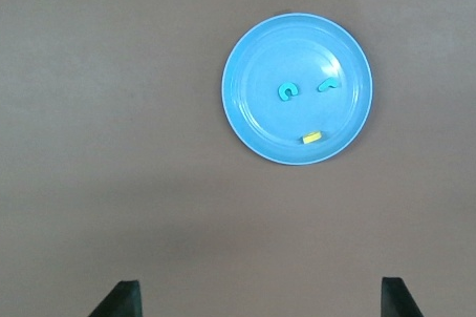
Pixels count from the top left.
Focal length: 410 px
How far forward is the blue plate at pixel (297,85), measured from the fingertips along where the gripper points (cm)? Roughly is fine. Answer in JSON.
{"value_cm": 39}
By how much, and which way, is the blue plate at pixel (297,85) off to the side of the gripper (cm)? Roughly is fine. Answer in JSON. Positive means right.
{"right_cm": 2}
